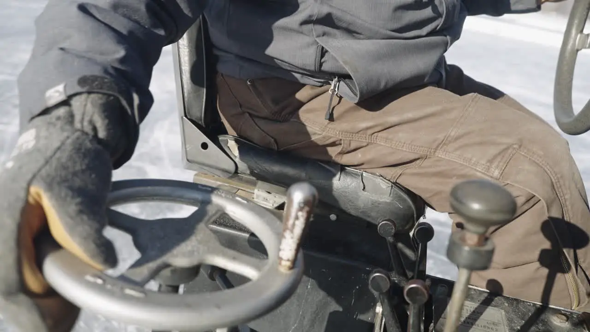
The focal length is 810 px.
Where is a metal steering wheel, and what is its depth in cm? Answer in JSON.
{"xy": [188, 255], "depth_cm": 97.4}
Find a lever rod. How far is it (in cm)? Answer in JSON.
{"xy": [295, 222], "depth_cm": 89.7}
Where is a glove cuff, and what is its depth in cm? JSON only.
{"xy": [97, 122], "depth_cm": 97.4}
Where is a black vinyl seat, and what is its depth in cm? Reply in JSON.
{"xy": [267, 161], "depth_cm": 137.4}
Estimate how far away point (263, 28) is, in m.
1.316
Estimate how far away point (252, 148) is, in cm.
139.3
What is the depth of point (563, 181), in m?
1.235
